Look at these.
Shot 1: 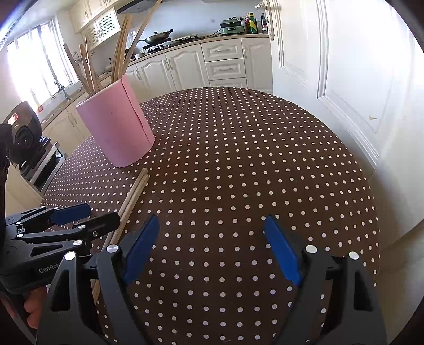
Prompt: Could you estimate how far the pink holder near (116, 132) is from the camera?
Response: 172 mm

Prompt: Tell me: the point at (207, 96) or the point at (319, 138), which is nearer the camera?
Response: the point at (319, 138)

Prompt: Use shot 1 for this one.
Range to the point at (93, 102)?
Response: 133 mm

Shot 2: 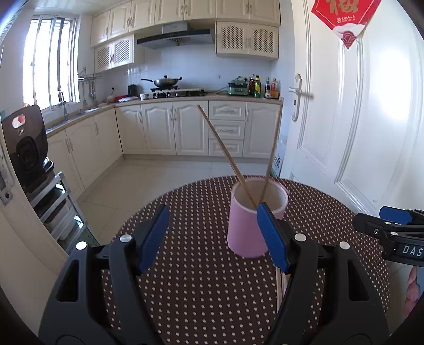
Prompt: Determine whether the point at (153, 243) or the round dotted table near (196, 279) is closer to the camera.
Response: the point at (153, 243)

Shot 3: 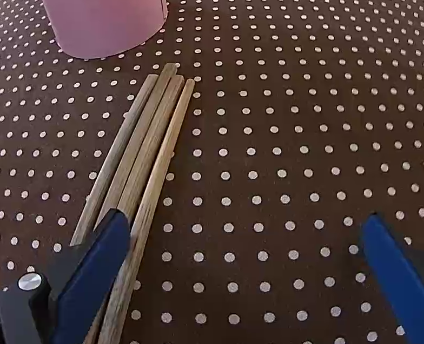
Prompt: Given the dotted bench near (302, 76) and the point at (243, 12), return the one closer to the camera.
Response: the dotted bench near (302, 76)

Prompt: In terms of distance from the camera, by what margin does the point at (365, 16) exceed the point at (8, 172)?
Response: 51 mm

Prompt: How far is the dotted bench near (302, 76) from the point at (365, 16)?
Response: 88 mm

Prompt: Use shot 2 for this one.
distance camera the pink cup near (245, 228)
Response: 208 mm

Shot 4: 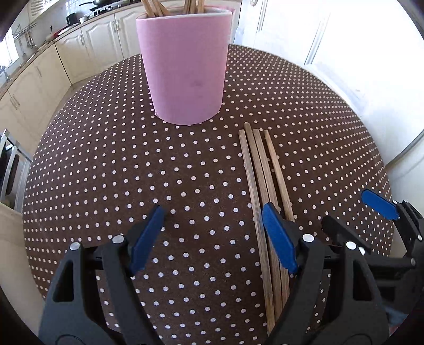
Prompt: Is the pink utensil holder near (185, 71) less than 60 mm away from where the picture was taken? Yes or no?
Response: no

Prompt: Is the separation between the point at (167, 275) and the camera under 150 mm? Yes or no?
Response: yes

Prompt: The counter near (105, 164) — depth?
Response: 128 mm

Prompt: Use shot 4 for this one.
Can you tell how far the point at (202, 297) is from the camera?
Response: 85 mm

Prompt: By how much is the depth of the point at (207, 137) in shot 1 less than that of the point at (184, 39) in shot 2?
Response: 1270 mm

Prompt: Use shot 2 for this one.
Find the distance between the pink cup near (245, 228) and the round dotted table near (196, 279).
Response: 109 mm

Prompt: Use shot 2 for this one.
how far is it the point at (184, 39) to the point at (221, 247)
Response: 2041 mm

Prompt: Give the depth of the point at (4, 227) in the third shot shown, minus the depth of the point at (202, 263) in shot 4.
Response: 35 mm

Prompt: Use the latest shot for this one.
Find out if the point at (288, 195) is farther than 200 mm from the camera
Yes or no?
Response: no

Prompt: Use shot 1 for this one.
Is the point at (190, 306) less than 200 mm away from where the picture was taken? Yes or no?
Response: yes

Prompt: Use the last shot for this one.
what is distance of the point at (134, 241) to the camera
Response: 69 mm

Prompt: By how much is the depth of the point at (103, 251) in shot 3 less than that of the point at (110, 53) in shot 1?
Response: 1557 mm

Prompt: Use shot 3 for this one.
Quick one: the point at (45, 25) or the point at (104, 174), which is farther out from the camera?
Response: the point at (45, 25)

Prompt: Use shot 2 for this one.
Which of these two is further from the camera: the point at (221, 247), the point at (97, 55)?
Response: the point at (97, 55)

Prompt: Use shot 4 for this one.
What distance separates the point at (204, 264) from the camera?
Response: 97 mm

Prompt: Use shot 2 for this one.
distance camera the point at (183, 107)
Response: 1697 mm

